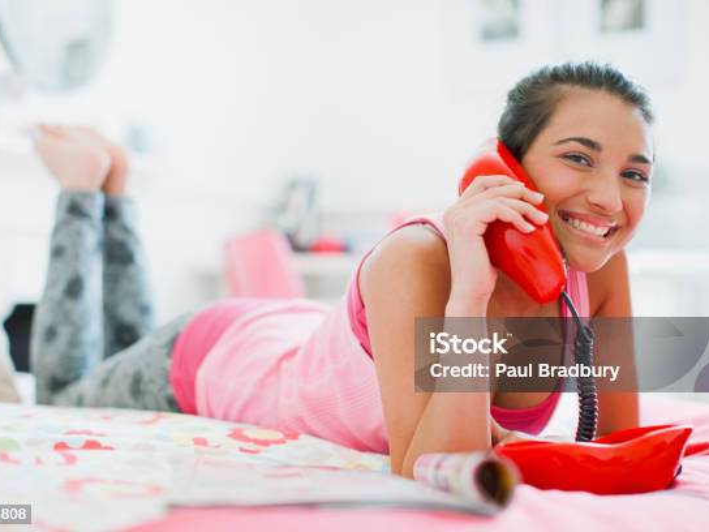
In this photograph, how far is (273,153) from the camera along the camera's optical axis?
3.77m

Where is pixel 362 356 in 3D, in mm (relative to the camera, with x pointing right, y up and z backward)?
(12, -129, -1067)

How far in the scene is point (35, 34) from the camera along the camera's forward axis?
2261 millimetres

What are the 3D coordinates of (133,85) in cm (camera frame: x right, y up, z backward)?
(-83, 68, -281)

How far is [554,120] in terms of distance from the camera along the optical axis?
1017 millimetres

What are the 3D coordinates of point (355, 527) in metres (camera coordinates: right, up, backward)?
(0.00, -0.21, -0.61)

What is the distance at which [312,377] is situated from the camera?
1.19 m

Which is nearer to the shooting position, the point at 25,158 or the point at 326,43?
the point at 25,158

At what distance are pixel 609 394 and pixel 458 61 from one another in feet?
8.80

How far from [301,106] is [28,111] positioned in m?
1.78

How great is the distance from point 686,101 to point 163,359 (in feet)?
8.82

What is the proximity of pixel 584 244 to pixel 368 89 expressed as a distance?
2.89 m

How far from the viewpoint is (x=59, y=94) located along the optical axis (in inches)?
95.2

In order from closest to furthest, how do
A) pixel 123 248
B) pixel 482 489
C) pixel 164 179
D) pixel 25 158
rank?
1. pixel 482 489
2. pixel 123 248
3. pixel 25 158
4. pixel 164 179

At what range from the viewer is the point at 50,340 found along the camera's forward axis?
1.58m

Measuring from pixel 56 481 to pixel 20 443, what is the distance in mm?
208

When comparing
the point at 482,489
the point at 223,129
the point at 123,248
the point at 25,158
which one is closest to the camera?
the point at 482,489

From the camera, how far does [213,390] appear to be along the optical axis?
4.48ft

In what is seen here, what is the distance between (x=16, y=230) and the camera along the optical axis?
86.0 inches

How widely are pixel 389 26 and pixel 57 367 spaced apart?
2.72 m

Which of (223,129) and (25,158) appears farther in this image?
(223,129)

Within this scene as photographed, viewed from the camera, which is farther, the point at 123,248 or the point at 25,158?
the point at 25,158

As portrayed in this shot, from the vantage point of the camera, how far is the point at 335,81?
3.85m
